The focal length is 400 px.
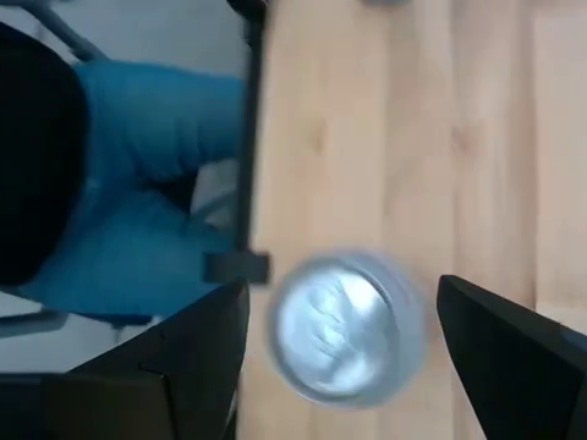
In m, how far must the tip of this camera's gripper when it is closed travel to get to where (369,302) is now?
0.019

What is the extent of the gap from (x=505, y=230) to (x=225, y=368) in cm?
20.0

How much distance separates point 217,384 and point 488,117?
23.4cm

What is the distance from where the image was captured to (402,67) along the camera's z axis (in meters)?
0.274

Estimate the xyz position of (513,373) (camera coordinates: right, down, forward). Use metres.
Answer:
(0.041, 0.029, 0.071)

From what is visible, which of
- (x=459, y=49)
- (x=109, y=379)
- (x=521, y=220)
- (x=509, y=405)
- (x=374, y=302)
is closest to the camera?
(x=109, y=379)

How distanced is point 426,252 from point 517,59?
5.31 inches

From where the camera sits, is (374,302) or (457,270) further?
(457,270)

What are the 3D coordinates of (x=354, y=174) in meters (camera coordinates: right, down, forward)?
(0.042, -0.032, 0.273)

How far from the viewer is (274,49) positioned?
0.323 meters

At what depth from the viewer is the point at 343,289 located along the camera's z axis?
128mm

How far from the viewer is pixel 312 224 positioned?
0.279m

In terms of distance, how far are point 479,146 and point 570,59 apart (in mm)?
72

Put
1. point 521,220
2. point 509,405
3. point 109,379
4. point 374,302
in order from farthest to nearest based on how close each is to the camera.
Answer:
point 521,220 > point 374,302 > point 509,405 > point 109,379

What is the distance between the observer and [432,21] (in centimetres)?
27.1

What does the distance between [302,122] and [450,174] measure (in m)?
0.115

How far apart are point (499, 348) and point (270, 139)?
0.254m

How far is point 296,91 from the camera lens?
306mm

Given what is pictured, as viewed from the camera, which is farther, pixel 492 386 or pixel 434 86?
pixel 434 86

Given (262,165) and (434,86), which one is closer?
(434,86)

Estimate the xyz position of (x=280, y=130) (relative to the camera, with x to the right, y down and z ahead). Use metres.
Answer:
(-0.009, -0.069, 0.305)

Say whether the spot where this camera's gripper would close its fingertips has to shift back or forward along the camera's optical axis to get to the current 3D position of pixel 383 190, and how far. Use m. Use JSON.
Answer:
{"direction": "forward", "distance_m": 0.154}

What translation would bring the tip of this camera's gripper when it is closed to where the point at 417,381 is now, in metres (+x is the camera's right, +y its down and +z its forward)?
(0.058, 0.077, 0.123)

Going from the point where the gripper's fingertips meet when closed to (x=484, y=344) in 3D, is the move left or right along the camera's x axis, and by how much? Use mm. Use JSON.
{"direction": "right", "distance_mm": 25}

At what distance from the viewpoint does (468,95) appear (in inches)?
9.88

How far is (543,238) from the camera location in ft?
0.715

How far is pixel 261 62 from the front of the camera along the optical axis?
0.326 m
